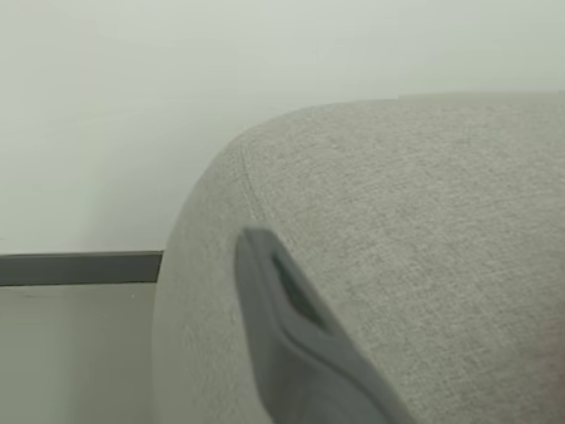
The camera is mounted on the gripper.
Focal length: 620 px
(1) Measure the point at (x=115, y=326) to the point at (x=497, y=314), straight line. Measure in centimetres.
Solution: 52.0
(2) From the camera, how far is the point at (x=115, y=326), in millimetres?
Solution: 690
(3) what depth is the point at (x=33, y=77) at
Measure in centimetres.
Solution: 57.5
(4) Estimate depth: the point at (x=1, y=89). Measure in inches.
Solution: 22.5
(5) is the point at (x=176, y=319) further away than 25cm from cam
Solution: Yes
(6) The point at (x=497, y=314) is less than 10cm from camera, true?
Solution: No
